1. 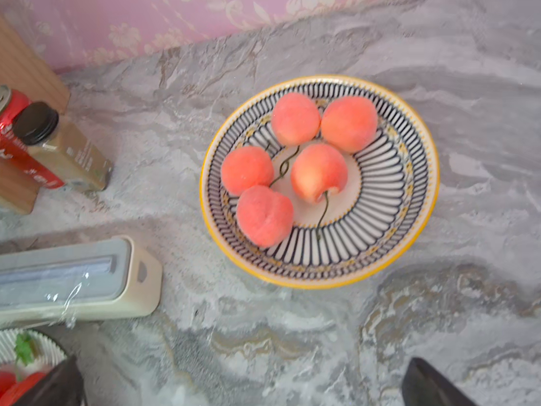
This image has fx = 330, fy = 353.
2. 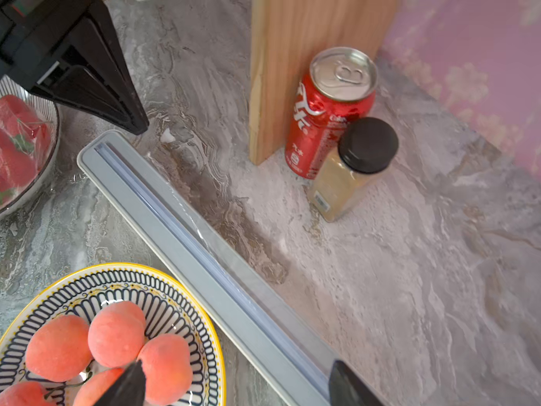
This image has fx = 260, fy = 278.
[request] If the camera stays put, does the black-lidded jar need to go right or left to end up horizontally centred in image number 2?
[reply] left
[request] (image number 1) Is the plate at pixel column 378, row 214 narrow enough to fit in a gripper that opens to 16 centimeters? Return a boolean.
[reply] False
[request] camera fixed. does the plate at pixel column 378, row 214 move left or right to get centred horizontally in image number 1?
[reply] left
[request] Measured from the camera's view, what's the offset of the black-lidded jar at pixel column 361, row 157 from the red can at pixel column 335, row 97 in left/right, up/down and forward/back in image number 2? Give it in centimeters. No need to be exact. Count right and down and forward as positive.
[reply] [2, 5, -1]
